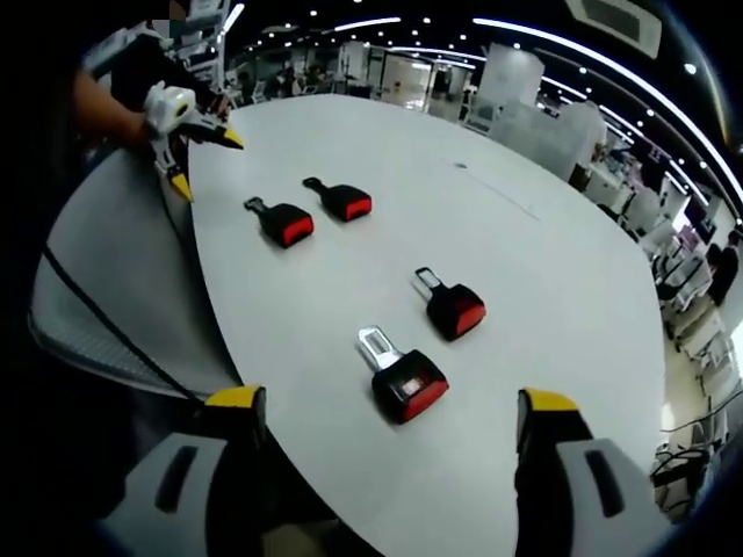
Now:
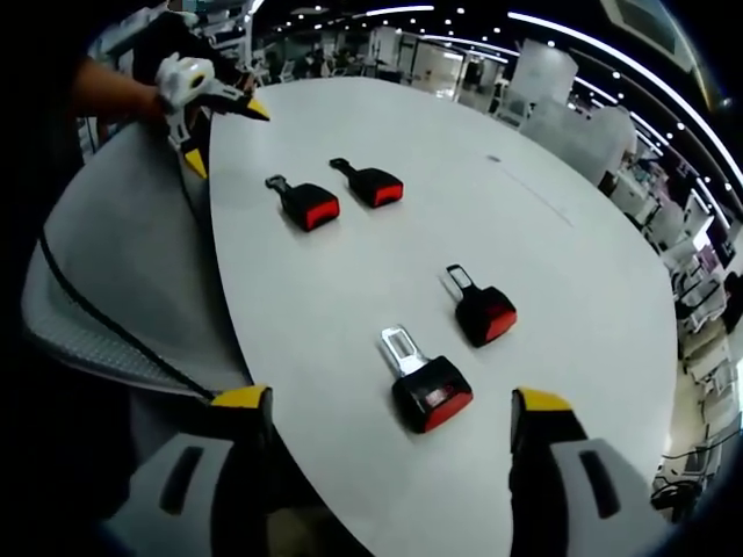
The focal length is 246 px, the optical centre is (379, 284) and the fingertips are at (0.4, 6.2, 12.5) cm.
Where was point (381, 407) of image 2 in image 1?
[363, 401]
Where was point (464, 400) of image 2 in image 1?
[440, 389]
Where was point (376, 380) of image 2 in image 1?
[357, 376]
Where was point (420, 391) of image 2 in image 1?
[397, 383]
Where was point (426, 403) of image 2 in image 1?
[404, 392]
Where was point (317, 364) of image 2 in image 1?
[301, 365]
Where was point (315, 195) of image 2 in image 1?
[290, 214]
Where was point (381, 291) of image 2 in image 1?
[355, 297]
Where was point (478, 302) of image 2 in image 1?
[447, 299]
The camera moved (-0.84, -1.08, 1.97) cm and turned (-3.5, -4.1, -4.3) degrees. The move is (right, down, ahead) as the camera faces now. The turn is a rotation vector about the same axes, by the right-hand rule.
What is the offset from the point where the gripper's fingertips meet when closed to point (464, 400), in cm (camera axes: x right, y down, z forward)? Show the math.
Match in image 1: (440, 389)
Lens distortion: too large to triangulate
Depth by eye ~ 16.2 cm
Right of the camera ~ 6.4 cm
Down from the camera ~ 8.8 cm
From the fingertips = (right, down, depth) - fingertips = (6.4, 8.8, 16.2) - (0.4, 6.2, 12.5) = (6.0, 2.6, 3.7) cm
Between the fingers? no
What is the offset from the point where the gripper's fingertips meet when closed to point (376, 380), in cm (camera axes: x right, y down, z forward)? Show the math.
Match in image 1: (357, 376)
Lens distortion: small
Corrected for the turn = (357, 376) rotated by (3.5, 4.1, 4.3) degrees = (369, 358)
Parallax in y = 358 - 380 = -22 px
Pixels from centre = 358 - 284 = 74 px
Depth = (focal length * move down - pixels from centre * move ahead) / parallax = (246 * (-1.08) - 74 * 1.97) / (-22) = (-265.68 - 145.78) / (-22) = -411.46 / (-22) = 18.7 cm
Right of the camera ~ -0.2 cm
Down from the camera ~ 7.7 cm
From the fingertips = (right, down, depth) - fingertips = (-0.2, 7.7, 18.7) - (0.4, 6.2, 12.5) = (-0.6, 1.5, 6.2) cm
Between the fingers? no
